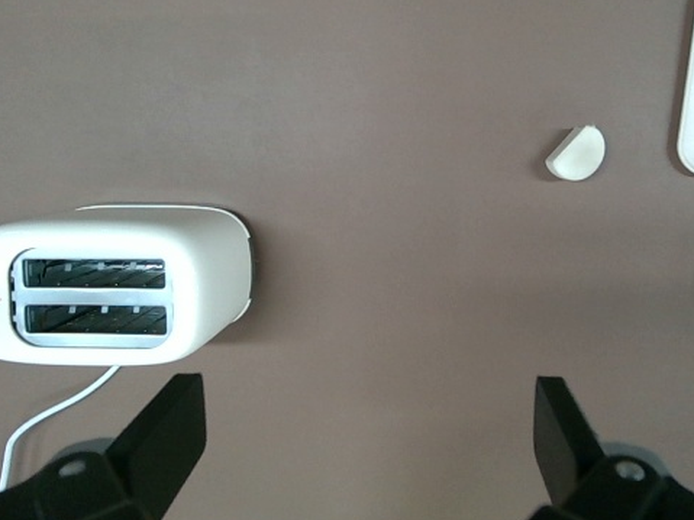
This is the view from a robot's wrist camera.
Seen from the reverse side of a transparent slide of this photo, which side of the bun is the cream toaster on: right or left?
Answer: right
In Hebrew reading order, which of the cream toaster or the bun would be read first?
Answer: the bun
